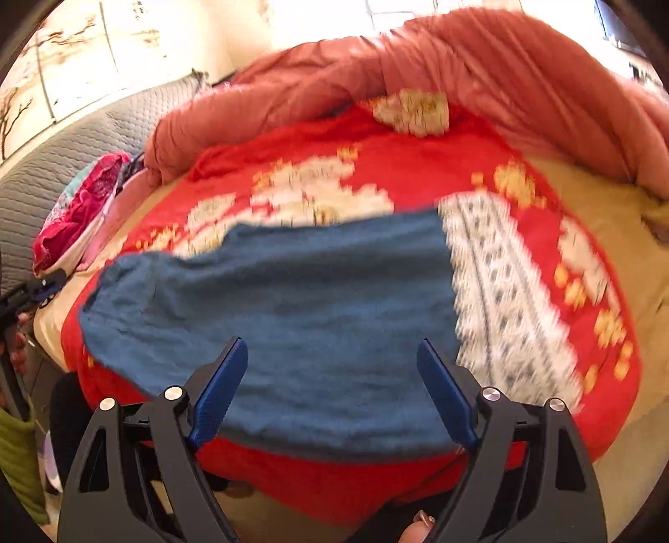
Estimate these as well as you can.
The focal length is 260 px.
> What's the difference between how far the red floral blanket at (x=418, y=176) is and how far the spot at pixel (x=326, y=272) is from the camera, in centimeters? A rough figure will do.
around 12 centimetres
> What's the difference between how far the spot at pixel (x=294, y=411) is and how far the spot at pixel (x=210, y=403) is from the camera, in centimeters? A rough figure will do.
around 7 centimetres
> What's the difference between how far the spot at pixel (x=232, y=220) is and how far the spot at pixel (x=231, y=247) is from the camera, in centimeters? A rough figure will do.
around 10 centimetres
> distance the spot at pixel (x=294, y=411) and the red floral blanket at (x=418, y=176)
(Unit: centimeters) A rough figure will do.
around 32 centimetres
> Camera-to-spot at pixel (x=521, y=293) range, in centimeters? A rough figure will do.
around 14 centimetres
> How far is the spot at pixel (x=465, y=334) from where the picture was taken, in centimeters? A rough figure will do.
around 14 centimetres
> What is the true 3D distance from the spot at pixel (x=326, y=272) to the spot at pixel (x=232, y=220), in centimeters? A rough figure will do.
around 24 centimetres
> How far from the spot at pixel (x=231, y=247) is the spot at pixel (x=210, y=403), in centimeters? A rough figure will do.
around 22 centimetres
